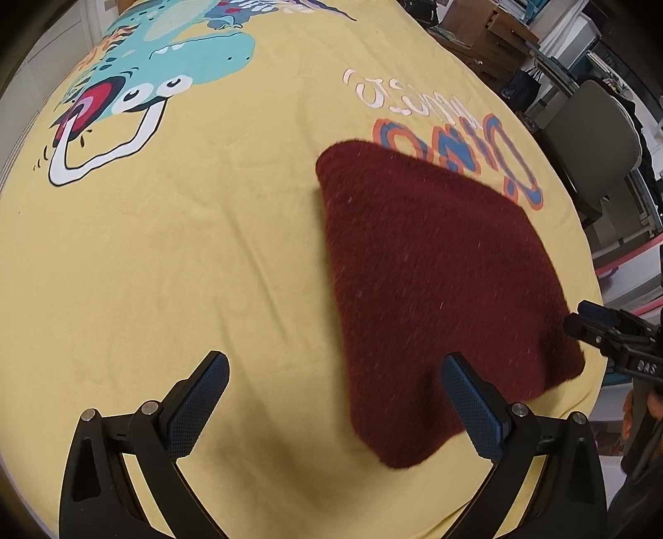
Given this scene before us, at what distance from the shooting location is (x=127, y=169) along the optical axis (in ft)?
0.70

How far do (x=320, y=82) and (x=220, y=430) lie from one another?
46.0 centimetres

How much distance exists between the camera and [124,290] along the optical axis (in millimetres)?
187

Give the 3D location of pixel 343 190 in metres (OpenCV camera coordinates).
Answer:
(0.008, -0.067, 0.184)

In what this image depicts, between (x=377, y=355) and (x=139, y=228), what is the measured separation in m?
0.25

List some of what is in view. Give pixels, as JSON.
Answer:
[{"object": "teal cartoon dinosaur", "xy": [165, 71]}]

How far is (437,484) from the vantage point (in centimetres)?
19.5

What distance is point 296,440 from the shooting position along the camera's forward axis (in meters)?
0.19

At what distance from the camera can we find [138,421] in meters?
0.05

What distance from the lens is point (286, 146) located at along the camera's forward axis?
0.26 metres

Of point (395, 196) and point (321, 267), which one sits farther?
point (321, 267)

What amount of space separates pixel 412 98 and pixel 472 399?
45.9 cm

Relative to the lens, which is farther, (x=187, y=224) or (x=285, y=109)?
(x=285, y=109)

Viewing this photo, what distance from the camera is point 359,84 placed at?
327mm

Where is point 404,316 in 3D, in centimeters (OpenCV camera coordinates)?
(4.6, 2.3, 16.1)

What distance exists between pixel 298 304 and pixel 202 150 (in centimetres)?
20.9

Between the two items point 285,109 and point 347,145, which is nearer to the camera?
point 347,145

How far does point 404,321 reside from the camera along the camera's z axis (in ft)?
0.53
